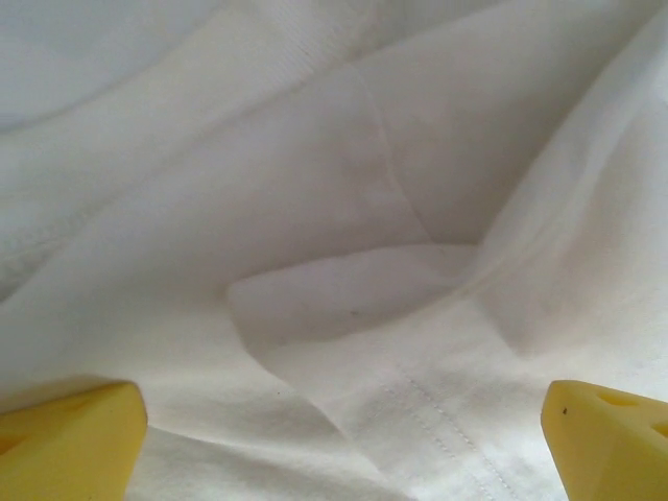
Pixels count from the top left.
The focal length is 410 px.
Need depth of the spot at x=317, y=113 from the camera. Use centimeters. The depth is 9.1cm.
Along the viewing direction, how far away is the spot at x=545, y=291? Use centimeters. The depth is 11.7cm.
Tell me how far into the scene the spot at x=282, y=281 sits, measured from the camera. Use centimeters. That's 10.2cm.
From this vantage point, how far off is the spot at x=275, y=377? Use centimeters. 10.7cm.
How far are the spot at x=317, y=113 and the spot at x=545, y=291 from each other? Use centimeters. About 8.1cm apart.
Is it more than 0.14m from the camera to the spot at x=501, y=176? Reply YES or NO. NO
